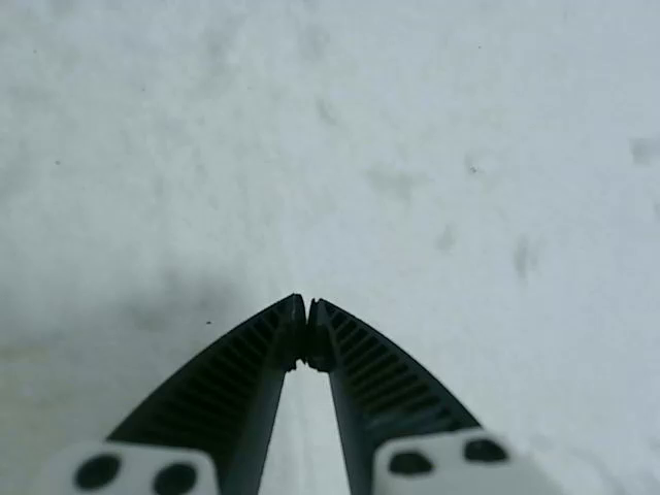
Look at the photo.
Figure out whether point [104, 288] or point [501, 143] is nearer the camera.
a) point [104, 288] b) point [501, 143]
a
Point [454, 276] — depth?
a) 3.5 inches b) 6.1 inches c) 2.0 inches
b
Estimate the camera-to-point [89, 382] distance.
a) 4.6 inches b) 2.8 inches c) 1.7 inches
a
